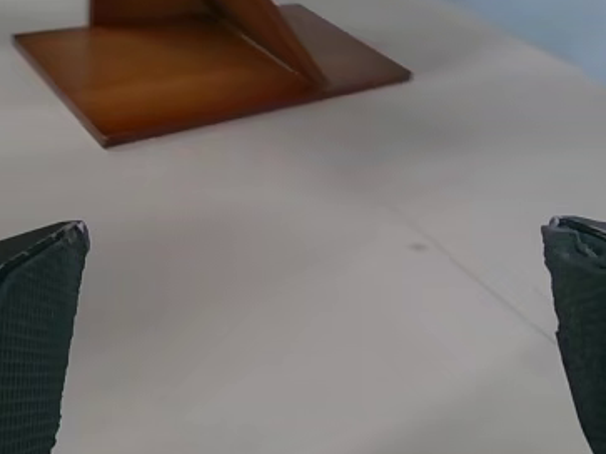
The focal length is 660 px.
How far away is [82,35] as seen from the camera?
18.68 inches

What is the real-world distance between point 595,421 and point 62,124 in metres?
0.375

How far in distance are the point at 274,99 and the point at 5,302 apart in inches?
15.54

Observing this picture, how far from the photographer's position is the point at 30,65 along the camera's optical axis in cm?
45.2

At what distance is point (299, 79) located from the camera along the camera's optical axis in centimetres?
48.2

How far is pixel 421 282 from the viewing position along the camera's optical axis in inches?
13.84

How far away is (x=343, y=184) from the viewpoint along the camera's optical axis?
41.0 cm

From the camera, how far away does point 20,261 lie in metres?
0.079

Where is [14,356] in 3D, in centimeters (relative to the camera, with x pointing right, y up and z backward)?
(-3.3, -1.5, -7.3)

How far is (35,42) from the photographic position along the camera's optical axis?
1.497 ft

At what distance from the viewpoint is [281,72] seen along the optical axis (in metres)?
0.485

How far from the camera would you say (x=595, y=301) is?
3.53 inches

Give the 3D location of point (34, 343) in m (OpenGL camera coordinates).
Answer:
(-0.033, -0.014, -0.080)

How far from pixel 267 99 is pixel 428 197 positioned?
0.128m

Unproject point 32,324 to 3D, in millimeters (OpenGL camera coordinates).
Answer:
(-33, -12, -79)

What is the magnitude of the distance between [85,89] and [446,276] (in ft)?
0.827
